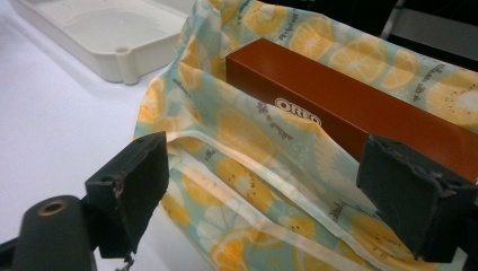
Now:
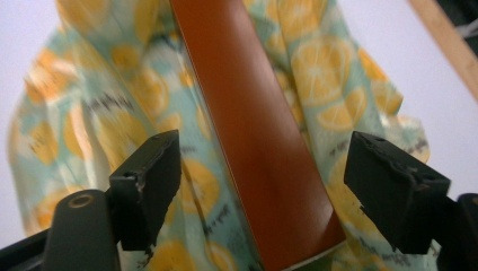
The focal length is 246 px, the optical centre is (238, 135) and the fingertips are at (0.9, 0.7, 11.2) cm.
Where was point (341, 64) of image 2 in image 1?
[373, 48]
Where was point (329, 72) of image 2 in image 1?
[366, 58]
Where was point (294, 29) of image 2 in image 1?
[316, 53]
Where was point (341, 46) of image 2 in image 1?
[364, 40]
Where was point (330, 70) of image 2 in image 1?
[366, 56]
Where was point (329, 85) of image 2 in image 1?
[373, 64]
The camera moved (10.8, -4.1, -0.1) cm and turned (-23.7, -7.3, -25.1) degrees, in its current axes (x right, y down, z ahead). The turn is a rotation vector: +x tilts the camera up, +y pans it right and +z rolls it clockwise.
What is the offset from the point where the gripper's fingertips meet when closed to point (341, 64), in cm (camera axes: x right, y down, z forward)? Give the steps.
Match in image 1: (373, 48)
Lens distortion: small
Without the rotation = (373, 48) rotated by (23.7, 7.3, 25.1) degrees = (514, -1)
Parallax in x = 514 - 341 = 173 px
Pixels from centre = 514 - 238 = 276 px
Depth = (focal length * move right - pixels from centre * move ahead) / parallax = (246 * 10.8 - 276 * (-0.1)) / 173 = (2656.8 - (-27.6)) / 173 = 2684.4 / 173 = 15.5 cm
Right of the camera = (x - centre x) * depth / focal length = (341 - 238) * 15.5 / 246 = 6.5 cm
Down from the camera = (y - centre y) * depth / focal length = (64 - 135) * 15.5 / 246 = -4.5 cm
From the fingertips = (right, down, depth) - fingertips = (6.5, -4.5, 15.5) - (0.9, 0.7, 11.2) = (5.6, -5.2, 4.3) cm
Would the fingertips close on that exact spot? no
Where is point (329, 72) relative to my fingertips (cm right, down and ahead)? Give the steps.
Match in image 1: (366, 58)
Lens distortion: small
Without the rotation = (366, 58) rotated by (23.7, 7.3, 25.1) degrees = (495, 9)
Parallax in x = 495 - 329 = 166 px
Pixels from centre = 495 - 238 = 257 px
Depth = (focal length * move right - pixels from centre * move ahead) / parallax = (246 * 10.8 - 257 * (-0.1)) / 166 = (2656.8 - (-25.7)) / 166 = 2682.5 / 166 = 16.2 cm
Right of the camera = (x - centre x) * depth / focal length = (329 - 238) * 16.2 / 246 = 6.0 cm
Down from the camera = (y - centre y) * depth / focal length = (72 - 135) * 16.2 / 246 = -4.1 cm
From the fingertips = (right, down, depth) - fingertips = (6.0, -4.1, 16.2) - (0.9, 0.7, 11.2) = (5.1, -4.8, 5.0) cm
Would the fingertips close on that exact spot? no
